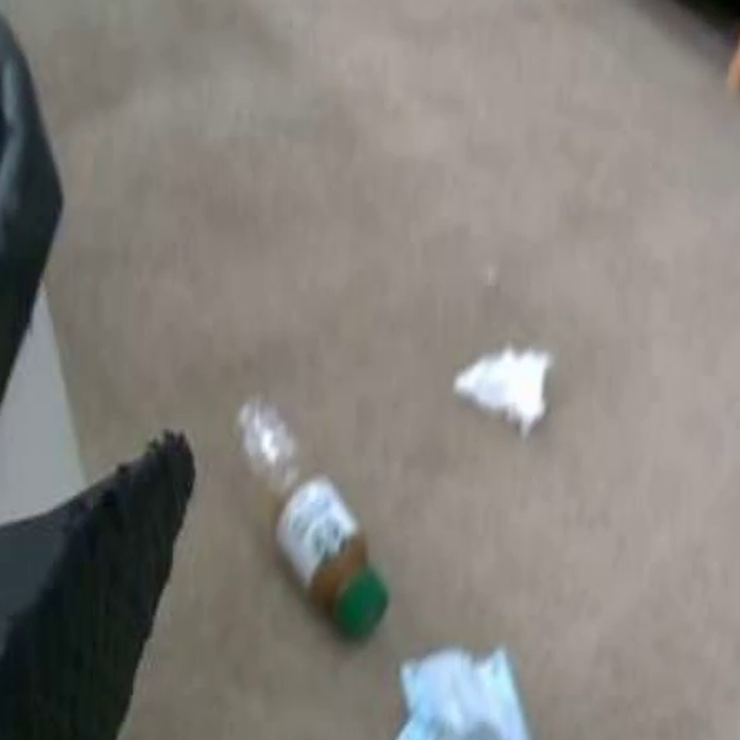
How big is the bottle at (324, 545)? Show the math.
Physical size ~ 20.3 cm
Edges: (244, 407), (373, 629)
Size in pixels = sqrt((373 - 244)**2 + (629 - 407)**2) = 257 px
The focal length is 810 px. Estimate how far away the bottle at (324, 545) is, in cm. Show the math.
Distance = focal length * physical size / size in pixels = 810 * 20.3 / 257 = 64.0 cm
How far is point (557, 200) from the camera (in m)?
1.072
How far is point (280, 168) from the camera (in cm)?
92.6
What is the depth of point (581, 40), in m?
1.424
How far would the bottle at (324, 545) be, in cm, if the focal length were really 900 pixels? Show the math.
Distance = focal length * physical size / size in pixels = 900 * 20.3 / 257 = 71.1 cm
